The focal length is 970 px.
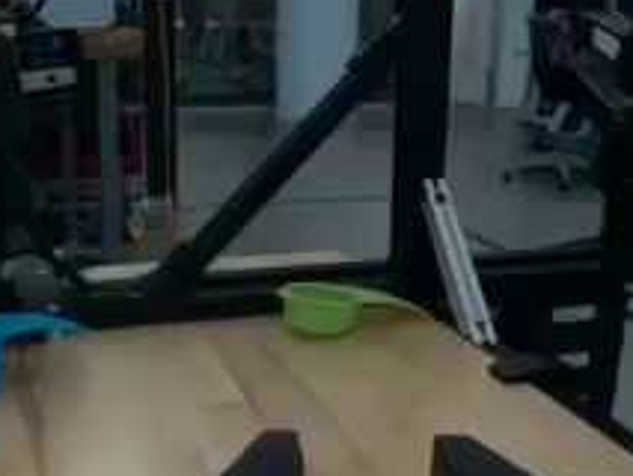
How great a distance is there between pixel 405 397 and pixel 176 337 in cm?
19.8

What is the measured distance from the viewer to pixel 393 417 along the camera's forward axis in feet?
1.993

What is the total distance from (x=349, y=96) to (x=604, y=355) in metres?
0.355

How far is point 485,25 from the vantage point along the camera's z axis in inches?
231.27

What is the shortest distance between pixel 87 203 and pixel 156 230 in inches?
17.80

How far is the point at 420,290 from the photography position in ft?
2.765

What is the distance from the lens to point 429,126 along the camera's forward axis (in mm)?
814

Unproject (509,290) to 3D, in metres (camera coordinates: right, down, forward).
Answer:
(0.175, 0.048, 0.876)

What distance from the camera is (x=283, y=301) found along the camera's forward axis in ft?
2.477

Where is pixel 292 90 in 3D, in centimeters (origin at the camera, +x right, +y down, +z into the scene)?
(-14.1, -84.2, 567.8)

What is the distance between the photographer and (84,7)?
2653 mm

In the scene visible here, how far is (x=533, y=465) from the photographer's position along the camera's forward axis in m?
0.547

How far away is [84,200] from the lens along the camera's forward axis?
3.850 m

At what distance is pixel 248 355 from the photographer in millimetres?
709

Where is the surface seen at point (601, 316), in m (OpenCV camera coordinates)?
(0.266, 0.075, 0.902)

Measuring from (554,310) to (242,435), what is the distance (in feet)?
1.367
